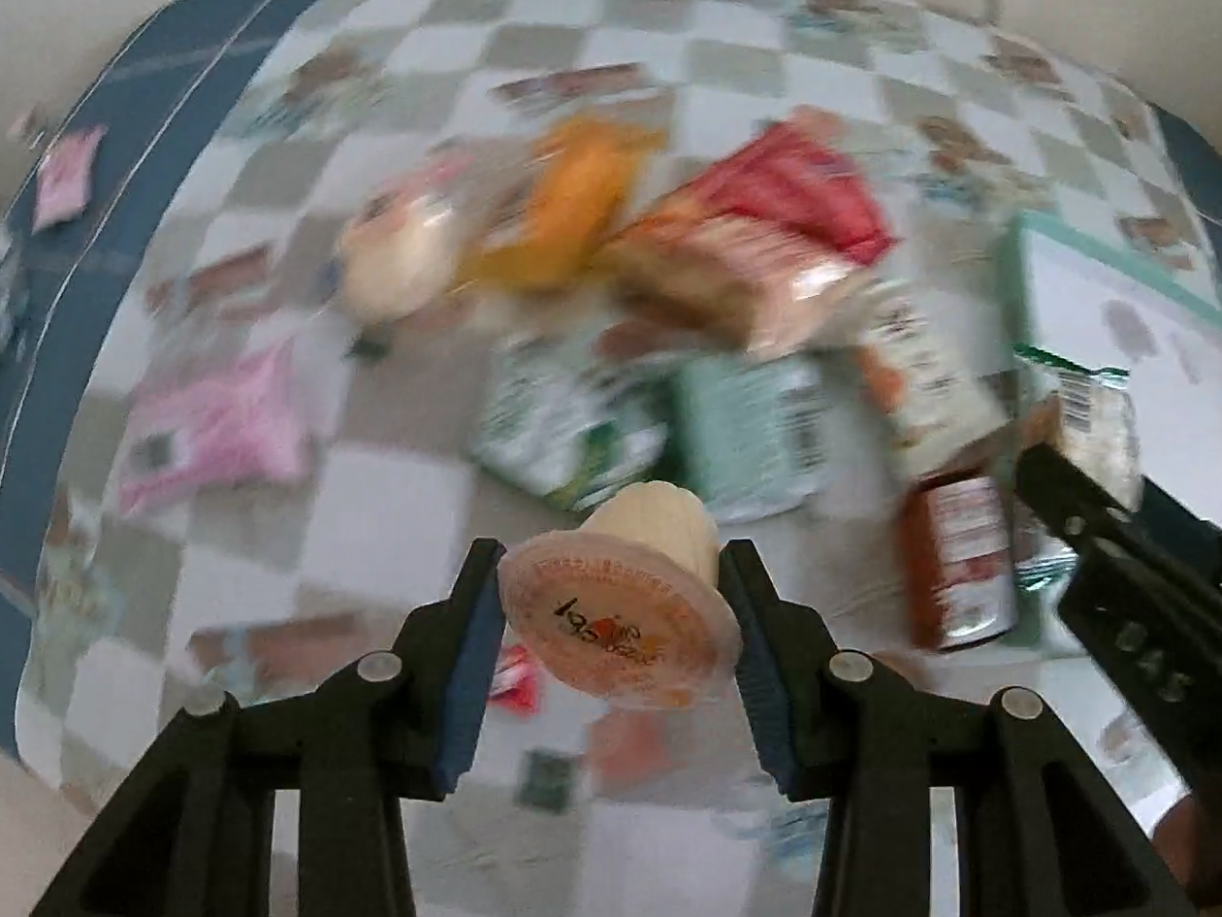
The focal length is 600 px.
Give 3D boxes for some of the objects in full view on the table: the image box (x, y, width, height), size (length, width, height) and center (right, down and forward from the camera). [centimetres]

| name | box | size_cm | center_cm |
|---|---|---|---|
| red snack bag | [604, 191, 260, 169] | [8.9, 6.0, 4.7] | [4.8, -7.5, 23.6] |
| orange snack bag | [461, 113, 205, 177] | [10.1, 4.5, 4.3] | [-1.9, -10.9, 24.7] |

